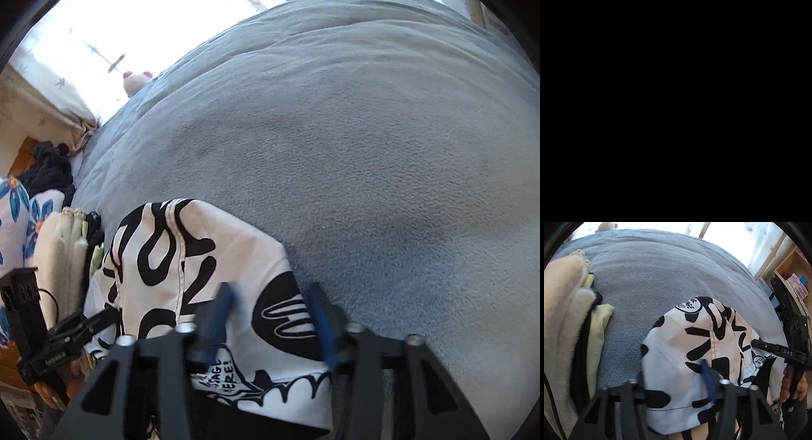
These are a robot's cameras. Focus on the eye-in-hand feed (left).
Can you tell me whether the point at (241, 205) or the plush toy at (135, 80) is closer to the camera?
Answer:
the point at (241, 205)
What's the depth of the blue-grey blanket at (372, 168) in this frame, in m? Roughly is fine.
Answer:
about 0.12 m
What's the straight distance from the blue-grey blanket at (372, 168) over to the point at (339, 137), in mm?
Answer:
about 37 mm
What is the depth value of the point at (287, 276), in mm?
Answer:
about 100 mm
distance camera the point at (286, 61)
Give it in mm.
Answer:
about 211 mm
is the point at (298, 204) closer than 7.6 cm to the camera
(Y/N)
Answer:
N
